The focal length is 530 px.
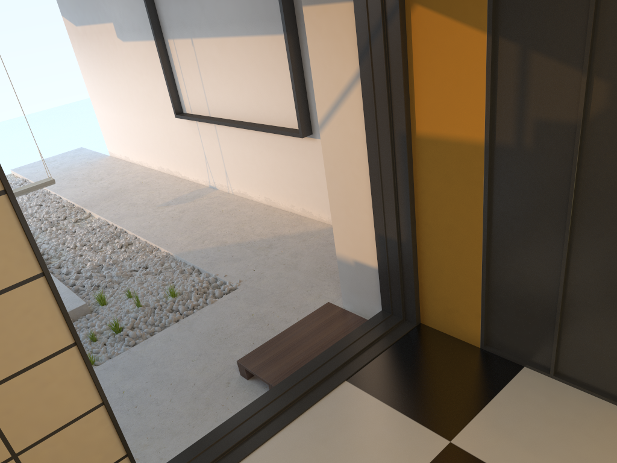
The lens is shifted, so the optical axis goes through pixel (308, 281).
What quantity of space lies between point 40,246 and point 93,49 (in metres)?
2.75

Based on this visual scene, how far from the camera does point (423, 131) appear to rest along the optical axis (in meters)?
2.30

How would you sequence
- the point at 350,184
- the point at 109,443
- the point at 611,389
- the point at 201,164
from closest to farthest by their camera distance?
the point at 109,443
the point at 611,389
the point at 350,184
the point at 201,164

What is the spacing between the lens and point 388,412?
2.35 metres

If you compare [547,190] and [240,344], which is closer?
[547,190]

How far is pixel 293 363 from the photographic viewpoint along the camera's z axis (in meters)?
2.79

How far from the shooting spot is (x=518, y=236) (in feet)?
7.26

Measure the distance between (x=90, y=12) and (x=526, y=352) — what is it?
596cm

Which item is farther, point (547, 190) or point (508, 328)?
point (508, 328)

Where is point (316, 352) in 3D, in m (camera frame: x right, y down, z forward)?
(0.04, 0.38, 2.84)

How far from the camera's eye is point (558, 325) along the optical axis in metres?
2.23

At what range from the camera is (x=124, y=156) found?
7117mm

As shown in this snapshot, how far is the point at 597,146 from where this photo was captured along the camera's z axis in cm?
182

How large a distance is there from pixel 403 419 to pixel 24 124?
15645mm

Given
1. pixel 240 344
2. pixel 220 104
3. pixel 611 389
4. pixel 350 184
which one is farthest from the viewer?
pixel 220 104

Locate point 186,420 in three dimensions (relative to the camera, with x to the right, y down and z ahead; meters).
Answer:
(-0.62, 0.70, 2.69)

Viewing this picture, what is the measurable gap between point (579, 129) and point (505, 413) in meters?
1.16

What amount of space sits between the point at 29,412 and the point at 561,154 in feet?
6.58

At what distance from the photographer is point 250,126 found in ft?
14.7

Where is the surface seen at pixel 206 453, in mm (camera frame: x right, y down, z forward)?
(-435, 736, 2279)

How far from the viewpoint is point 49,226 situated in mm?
5485

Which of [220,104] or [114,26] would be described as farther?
[114,26]

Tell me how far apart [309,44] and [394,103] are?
0.59m
